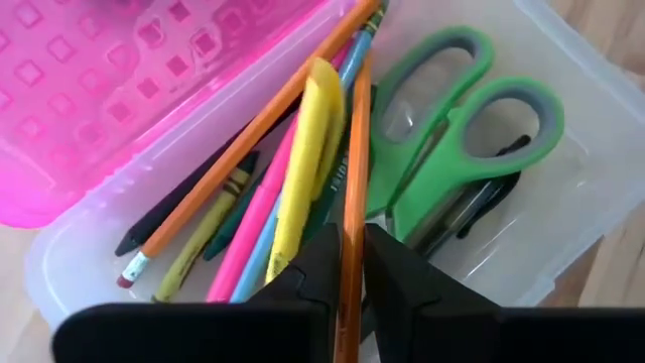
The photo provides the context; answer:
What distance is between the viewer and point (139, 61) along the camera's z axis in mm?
143

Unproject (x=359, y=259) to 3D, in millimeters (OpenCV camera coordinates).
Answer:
(10, 22, 97)

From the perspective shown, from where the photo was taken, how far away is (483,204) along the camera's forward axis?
0.473 ft

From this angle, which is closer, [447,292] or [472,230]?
[447,292]

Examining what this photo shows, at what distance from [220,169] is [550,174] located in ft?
0.497

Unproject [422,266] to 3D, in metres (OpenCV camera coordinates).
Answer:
(0.022, 0.019, 0.074)

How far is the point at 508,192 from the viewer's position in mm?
146

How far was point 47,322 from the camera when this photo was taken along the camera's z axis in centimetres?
15.1

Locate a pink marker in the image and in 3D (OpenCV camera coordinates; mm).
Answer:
(264, 202), at (-23, 7, 123)

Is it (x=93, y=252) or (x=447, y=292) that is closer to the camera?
(x=447, y=292)

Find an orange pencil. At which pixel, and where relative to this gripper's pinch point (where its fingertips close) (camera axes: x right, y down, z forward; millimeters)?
(355, 182), offset (0, -20, -2)

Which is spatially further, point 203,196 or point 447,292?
point 203,196

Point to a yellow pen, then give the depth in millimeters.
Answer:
[306,151], 107 millimeters

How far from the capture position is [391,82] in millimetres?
149

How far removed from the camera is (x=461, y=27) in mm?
150

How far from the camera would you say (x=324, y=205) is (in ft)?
0.406

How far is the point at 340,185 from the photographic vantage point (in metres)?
0.126

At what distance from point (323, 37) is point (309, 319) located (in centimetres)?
14.4

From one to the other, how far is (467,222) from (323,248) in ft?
0.288

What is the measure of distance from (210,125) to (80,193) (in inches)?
2.43
